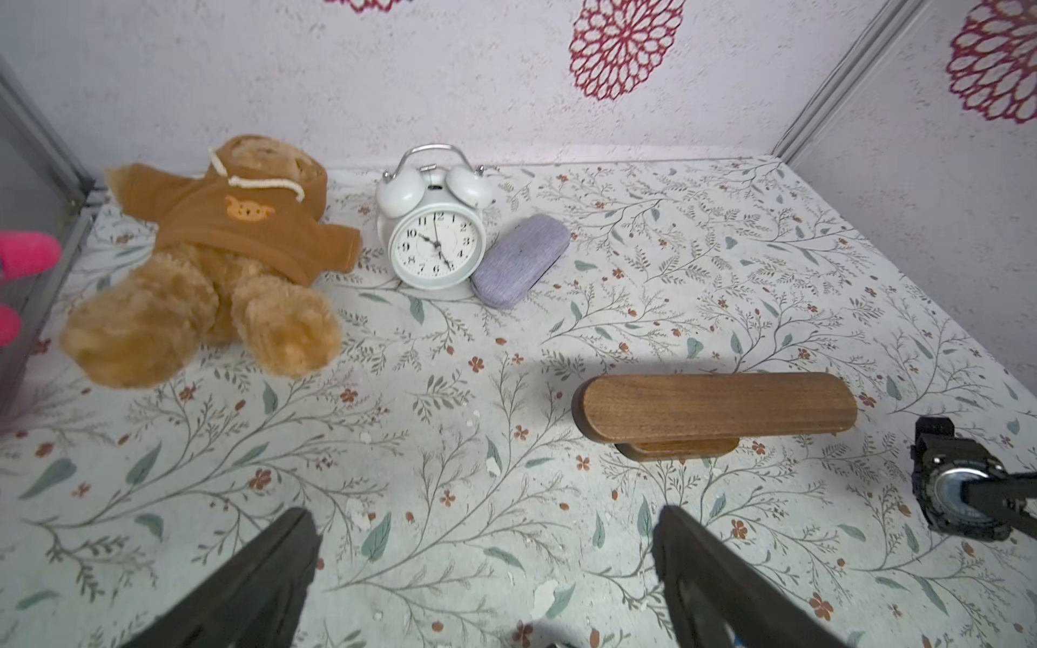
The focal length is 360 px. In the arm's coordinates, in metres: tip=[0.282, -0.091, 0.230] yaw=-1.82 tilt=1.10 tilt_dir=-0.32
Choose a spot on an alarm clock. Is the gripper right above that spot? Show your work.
Alarm clock: at (430, 198)
Going straight down, the gripper lands at: (457, 576)
Offset right in the image ≈ -0.044 m
Offset up in the image ≈ 0.260 m
Image right, in the arm's axes = (cos(yaw), sin(yaw)) = (cos(-1.82), sin(-1.82)) = (-0.247, -0.969)
Image up, in the arm's axes = (-sin(yaw), cos(yaw)) = (0.969, -0.247)
Move = offset right × image right + offset up × image up = -0.044 × (-0.247, -0.969) + 0.260 × (0.969, -0.247) = (0.263, -0.022) m
Target = tip + move = (0.282, -0.091) + (0.263, -0.022) = (0.545, -0.113) m
Length of the move = √(0.263² + (-0.022)²) = 0.264 m
Lined up (within 0.02 m)? 0.264 ≥ 0.02, so no
